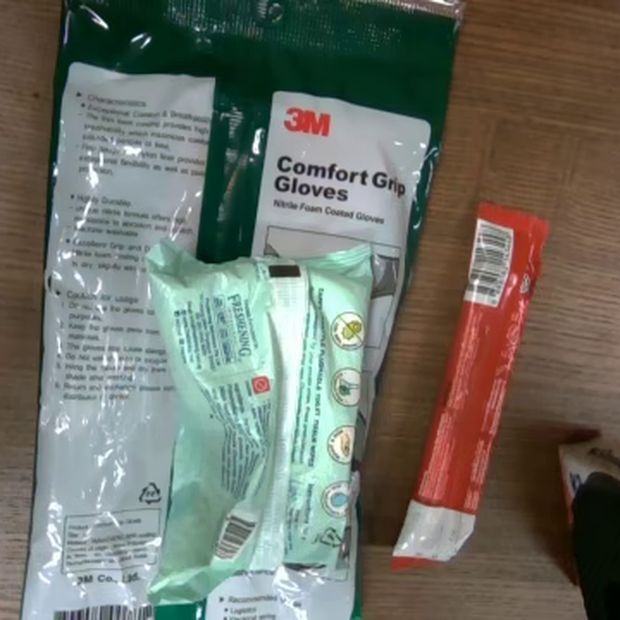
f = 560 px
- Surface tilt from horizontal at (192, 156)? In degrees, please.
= 2
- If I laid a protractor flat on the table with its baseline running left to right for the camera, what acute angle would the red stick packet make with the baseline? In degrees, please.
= 76
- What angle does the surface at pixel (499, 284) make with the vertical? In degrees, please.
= 84
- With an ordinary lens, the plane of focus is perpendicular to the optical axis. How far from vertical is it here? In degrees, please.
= 78
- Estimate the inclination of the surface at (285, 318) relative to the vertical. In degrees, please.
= 78
